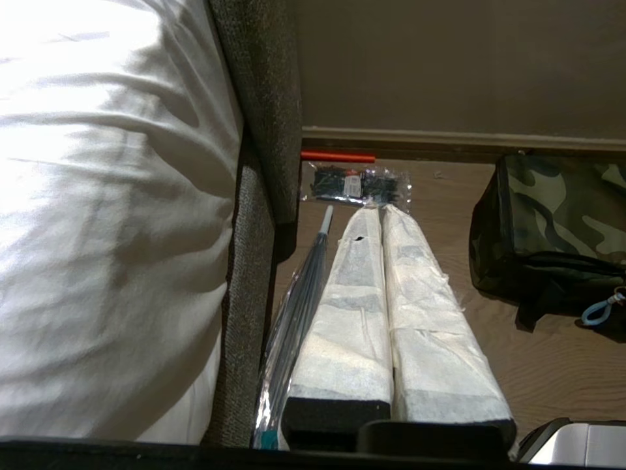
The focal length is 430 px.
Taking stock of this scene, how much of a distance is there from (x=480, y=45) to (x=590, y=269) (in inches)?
15.70

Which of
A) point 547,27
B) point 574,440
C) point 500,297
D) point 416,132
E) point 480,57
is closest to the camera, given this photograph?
point 574,440

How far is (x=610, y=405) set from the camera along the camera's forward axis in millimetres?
656

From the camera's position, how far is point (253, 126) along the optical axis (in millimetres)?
506

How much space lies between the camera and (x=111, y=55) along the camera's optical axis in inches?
10.49

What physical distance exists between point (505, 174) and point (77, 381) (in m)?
0.67

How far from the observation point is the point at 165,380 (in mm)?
287

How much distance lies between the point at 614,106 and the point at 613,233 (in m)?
0.29

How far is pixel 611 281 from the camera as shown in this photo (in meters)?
0.61

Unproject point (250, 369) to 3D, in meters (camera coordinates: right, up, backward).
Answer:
(-0.079, -0.171, -0.539)

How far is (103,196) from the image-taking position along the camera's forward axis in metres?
0.23

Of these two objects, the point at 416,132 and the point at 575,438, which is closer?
the point at 575,438

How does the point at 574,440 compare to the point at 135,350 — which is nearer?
the point at 135,350

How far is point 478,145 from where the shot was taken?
34.16 inches

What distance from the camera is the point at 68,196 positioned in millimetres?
219

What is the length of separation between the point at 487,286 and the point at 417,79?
1.296 ft

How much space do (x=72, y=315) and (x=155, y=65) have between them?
0.17 meters

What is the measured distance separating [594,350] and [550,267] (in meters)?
0.21

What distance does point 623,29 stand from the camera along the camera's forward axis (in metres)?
0.63

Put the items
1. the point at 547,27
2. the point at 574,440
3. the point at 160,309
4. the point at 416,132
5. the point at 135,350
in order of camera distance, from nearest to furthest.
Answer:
the point at 135,350, the point at 160,309, the point at 574,440, the point at 547,27, the point at 416,132

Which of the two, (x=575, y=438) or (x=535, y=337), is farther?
(x=535, y=337)

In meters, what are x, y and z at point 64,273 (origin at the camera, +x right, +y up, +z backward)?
(-0.117, -0.018, -0.206)

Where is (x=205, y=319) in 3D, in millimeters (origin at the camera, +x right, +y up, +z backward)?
(-90, -71, -359)
